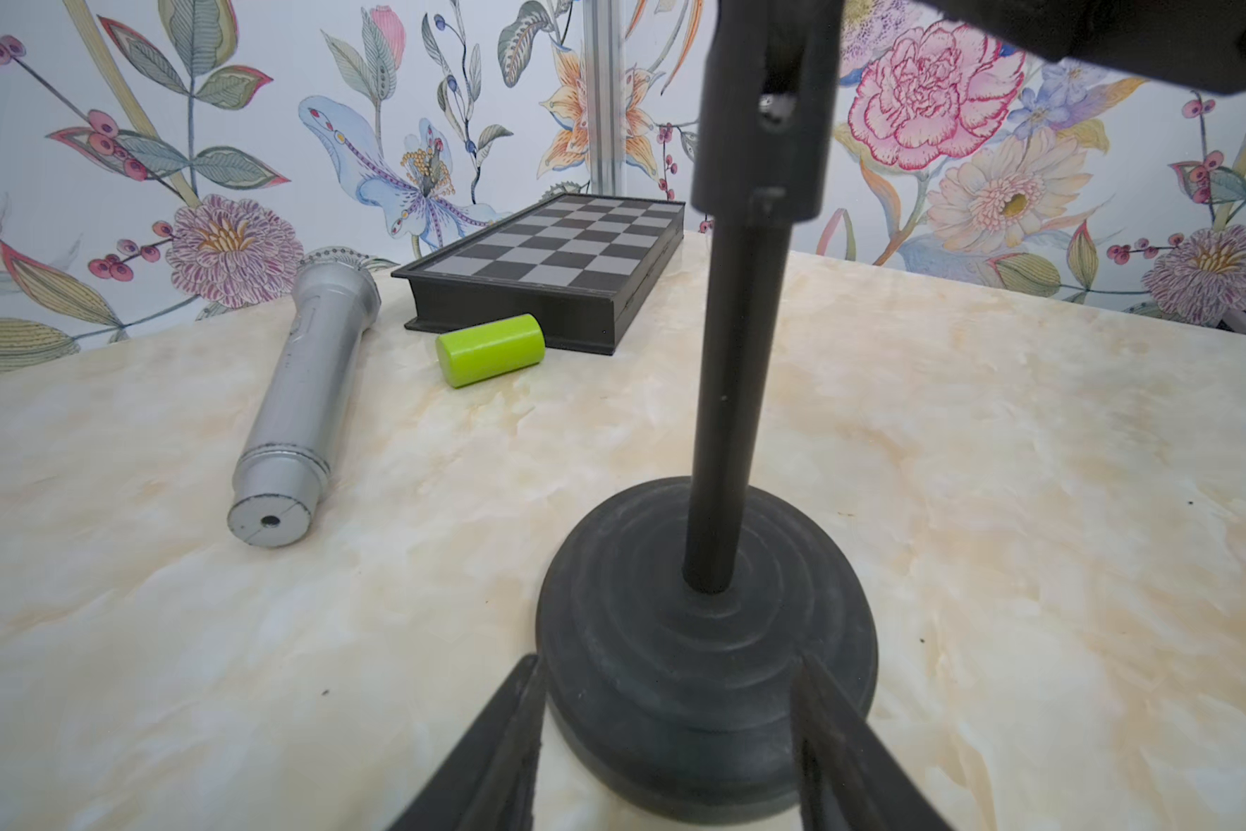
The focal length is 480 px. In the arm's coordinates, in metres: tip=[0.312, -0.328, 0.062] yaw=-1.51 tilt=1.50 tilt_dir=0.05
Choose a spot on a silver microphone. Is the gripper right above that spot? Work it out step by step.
Silver microphone: at (289, 448)
Spot straight below the gripper: (665, 772)
Offset right in the picture ~ -0.153 m
Offset up in the picture ~ 0.102 m
Picture right, in the arm's axes = (cos(yaw), sin(yaw)) = (cos(-1.51), sin(-1.51)) = (0.061, -0.998)
Picture up, in the arm's axes = (-sin(yaw), cos(yaw)) = (0.998, 0.061)
Move = offset right * picture right + offset up * picture up = -0.153 * (0.061, -0.998) + 0.102 * (0.998, 0.061) = (0.092, 0.159) m
New position = tip + move = (0.312, -0.328) + (0.092, 0.159) = (0.404, -0.169) m
Distance to move = sqrt(0.092**2 + 0.159**2) = 0.184 m
Lined up (within 0.02 m)? 0.184 >= 0.02, so no
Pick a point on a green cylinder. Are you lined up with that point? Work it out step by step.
Green cylinder: at (481, 350)
Spot straight below the gripper: (665, 772)
Offset right in the picture ~ -0.108 m
Offset up in the picture ~ 0.198 m
Picture right, in the arm's axes = (cos(yaw), sin(yaw)) = (cos(-1.51), sin(-1.51)) = (0.061, -0.998)
Picture up, in the arm's axes = (-sin(yaw), cos(yaw)) = (0.998, 0.061)
Move = offset right * picture right + offset up * picture up = -0.108 * (0.061, -0.998) + 0.198 * (0.998, 0.061) = (0.191, 0.120) m
New position = tip + move = (0.312, -0.328) + (0.191, 0.120) = (0.503, -0.208) m
Distance to move = sqrt(0.191**2 + 0.120**2) = 0.226 m
Lined up (within 0.02 m)? 0.226 >= 0.02, so no
